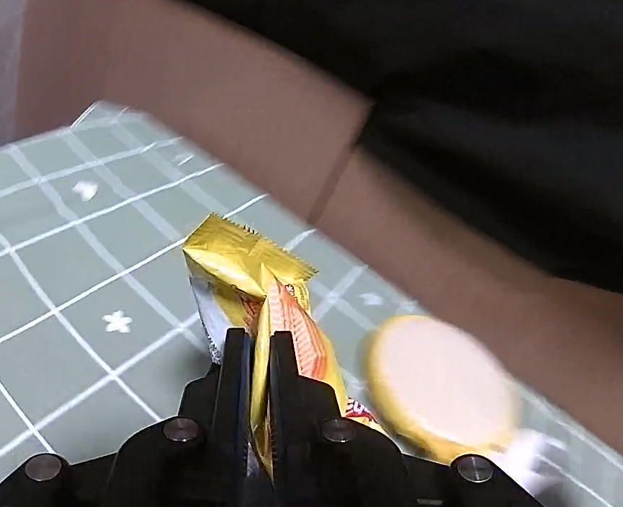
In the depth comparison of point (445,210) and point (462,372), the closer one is point (462,372).
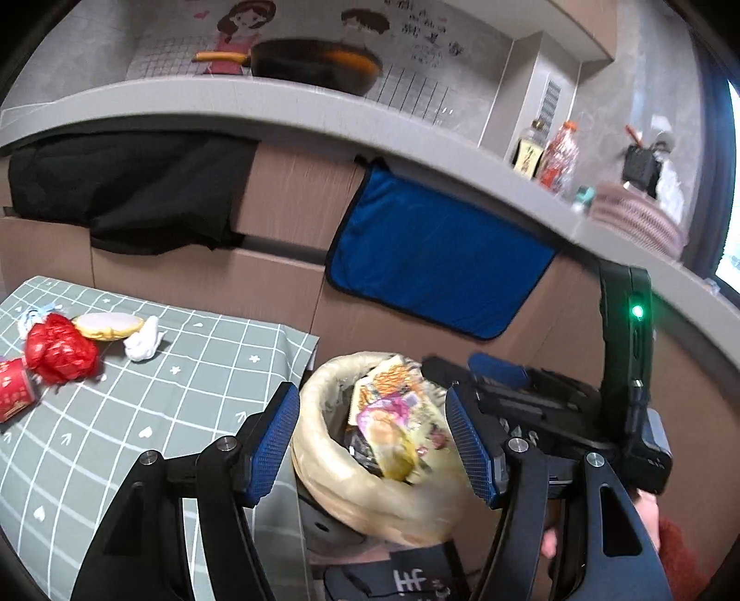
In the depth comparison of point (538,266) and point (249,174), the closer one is point (249,174).
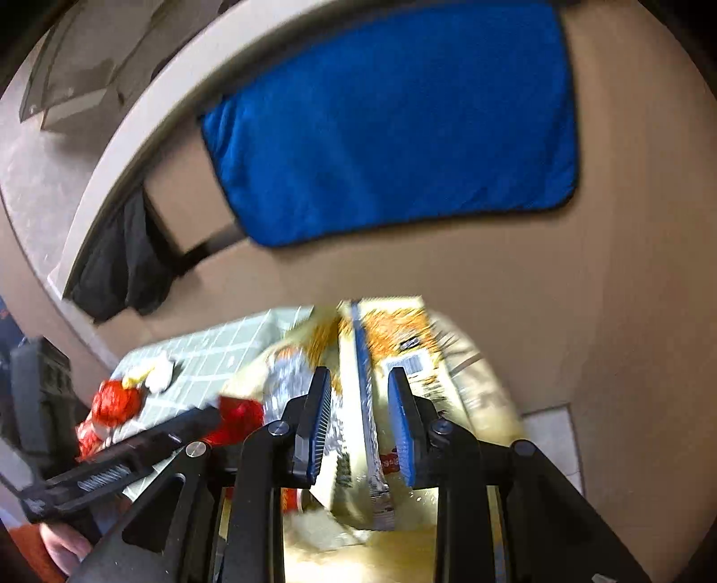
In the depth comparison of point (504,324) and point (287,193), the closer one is point (287,193).
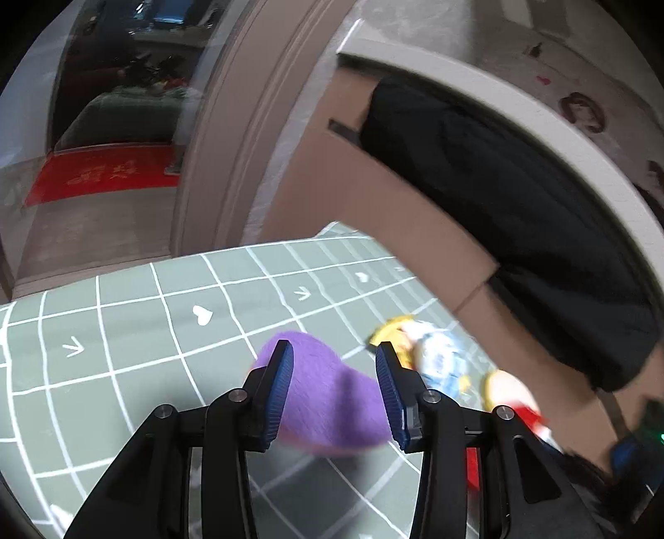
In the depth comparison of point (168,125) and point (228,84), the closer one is point (228,84).
